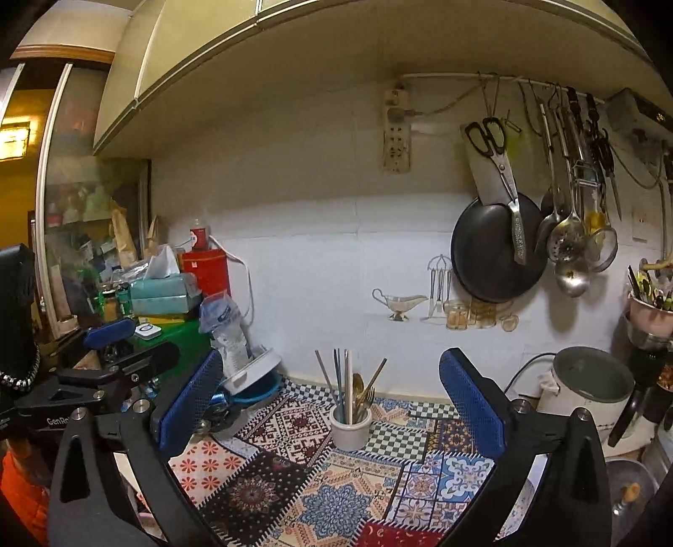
Looking at this photo, what's the depth of the spot at <454, 383>? (Unit: inches)
Answer:
About 3.8 inches.
The spot at <483, 405> vs the spot at <357, 352>, which is nearer the lens?
Answer:
The spot at <483, 405>.
At what distance from the camera does the spot at <371, 314> appear? (Unit: inches)
Answer:
About 25.0 inches.
ok so the spot at <372, 295> and the spot at <189, 223>, which one is further away from the camera in this shot
Answer:
The spot at <189, 223>.
need distance the spot at <454, 383> to the spot at <189, 223>
(Unit: inches)
Answer:
About 36.6 inches.
